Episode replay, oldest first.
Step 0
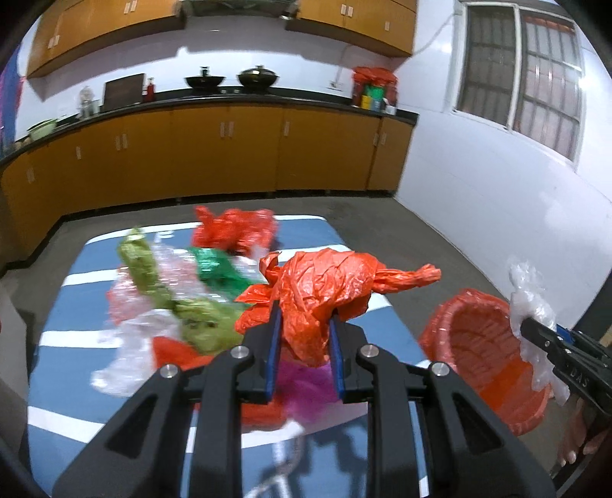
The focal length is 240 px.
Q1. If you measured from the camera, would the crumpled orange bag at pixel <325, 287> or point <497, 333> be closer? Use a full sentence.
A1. Checking the crumpled orange bag at pixel <325, 287> against point <497, 333>, the one with less depth is the crumpled orange bag at pixel <325, 287>.

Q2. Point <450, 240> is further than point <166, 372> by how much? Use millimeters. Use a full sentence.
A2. How much farther point <450, 240> is than point <166, 372> from the camera: 1514 millimetres.

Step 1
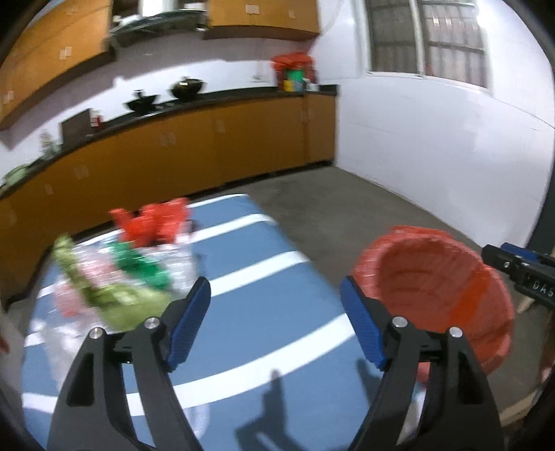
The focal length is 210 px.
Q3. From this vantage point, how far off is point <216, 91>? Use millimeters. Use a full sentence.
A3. The image puts point <216, 91> at a depth of 1721 millimetres.

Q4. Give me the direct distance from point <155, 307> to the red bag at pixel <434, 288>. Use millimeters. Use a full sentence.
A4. Going straight from point <155, 307> to the red bag at pixel <434, 288> covers 479 millimetres.

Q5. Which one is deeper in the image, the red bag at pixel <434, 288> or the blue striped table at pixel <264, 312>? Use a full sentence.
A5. In this photo, of the blue striped table at pixel <264, 312> and the red bag at pixel <434, 288>, the more distant one is the red bag.

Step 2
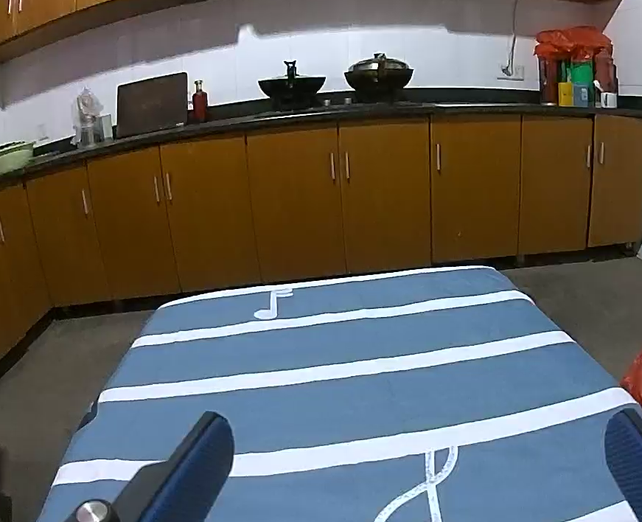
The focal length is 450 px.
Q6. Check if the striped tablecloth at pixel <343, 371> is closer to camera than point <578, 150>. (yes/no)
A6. yes

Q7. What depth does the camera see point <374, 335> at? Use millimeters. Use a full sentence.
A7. From where the picture was taken, point <374, 335> is about 530 millimetres away.

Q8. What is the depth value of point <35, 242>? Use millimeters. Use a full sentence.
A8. Point <35, 242> lies at roughly 1875 millimetres from the camera.

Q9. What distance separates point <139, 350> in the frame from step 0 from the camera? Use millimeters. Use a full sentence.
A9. The distance between the lens and point <139, 350> in the frame from step 0 is 155 millimetres.

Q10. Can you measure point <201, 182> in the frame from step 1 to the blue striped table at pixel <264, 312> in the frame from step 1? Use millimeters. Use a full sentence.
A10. distance from point <201, 182> in the frame from step 1 to the blue striped table at pixel <264, 312> in the frame from step 1 is roughly 1555 millimetres

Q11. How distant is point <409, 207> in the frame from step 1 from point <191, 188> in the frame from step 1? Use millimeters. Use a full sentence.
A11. The vector from point <191, 188> in the frame from step 1 to point <409, 207> in the frame from step 1 has a length of 1688 millimetres.

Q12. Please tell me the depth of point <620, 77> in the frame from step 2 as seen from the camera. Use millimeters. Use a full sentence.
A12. From where the picture was taken, point <620, 77> in the frame from step 2 is about 1930 millimetres away.

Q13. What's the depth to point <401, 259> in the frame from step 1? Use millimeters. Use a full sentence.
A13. Measured from the camera, point <401, 259> in the frame from step 1 is 326 millimetres away.

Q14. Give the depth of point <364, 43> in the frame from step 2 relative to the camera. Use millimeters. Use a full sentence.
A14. Looking through the camera, point <364, 43> in the frame from step 2 is about 2175 millimetres away.

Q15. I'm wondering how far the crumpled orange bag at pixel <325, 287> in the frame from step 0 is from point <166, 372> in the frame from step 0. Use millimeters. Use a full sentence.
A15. A straight line from point <166, 372> in the frame from step 0 to the crumpled orange bag at pixel <325, 287> in the frame from step 0 would be 76 millimetres long.

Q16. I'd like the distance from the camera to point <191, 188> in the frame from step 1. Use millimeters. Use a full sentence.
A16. Looking through the camera, point <191, 188> in the frame from step 1 is about 1583 millimetres away.

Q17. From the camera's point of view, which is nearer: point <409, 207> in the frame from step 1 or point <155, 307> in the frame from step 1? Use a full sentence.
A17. Measured from the camera, the closer of point <409, 207> in the frame from step 1 and point <155, 307> in the frame from step 1 is point <155, 307> in the frame from step 1.

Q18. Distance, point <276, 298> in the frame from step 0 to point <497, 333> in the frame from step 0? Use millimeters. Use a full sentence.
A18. The 3D distance between point <276, 298> in the frame from step 0 and point <497, 333> in the frame from step 0 comes to 499 millimetres.

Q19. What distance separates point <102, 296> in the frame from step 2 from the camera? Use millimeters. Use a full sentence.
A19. From where the picture was taken, point <102, 296> in the frame from step 2 is about 1971 millimetres away.

